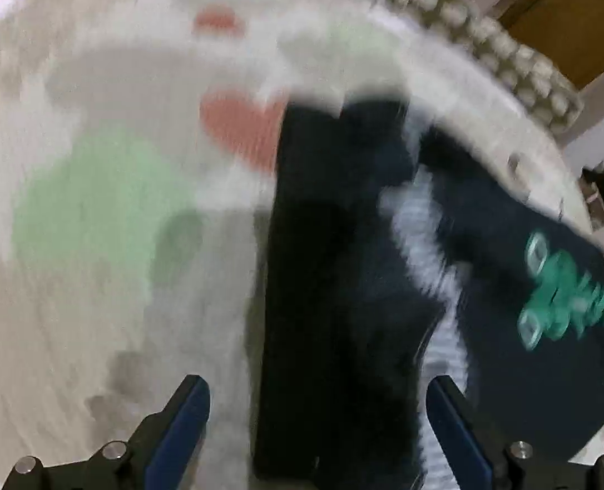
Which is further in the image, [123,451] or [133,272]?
[133,272]

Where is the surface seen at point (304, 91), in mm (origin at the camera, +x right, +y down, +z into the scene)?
(1, -112, 231)

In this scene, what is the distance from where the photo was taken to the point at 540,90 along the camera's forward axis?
0.456 m

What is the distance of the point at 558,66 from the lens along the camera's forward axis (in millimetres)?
1891

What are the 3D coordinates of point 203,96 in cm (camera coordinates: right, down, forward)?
(-6.1, -9.3, 19.2)

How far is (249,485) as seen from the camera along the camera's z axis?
10.8 centimetres

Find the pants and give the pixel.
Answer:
(350, 315)

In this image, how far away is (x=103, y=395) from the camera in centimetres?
10.4

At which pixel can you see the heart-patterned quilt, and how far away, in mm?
(44, 248), 119 mm

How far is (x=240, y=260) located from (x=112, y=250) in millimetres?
59

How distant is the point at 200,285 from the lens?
141mm

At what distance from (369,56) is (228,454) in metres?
0.338

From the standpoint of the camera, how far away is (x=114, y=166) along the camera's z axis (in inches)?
5.88

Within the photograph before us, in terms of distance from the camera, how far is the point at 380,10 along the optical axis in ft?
1.382

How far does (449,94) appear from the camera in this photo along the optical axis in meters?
0.340

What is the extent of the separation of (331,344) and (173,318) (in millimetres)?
65

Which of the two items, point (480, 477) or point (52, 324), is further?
point (52, 324)

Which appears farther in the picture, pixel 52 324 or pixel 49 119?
pixel 49 119

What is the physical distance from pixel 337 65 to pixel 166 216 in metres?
0.204
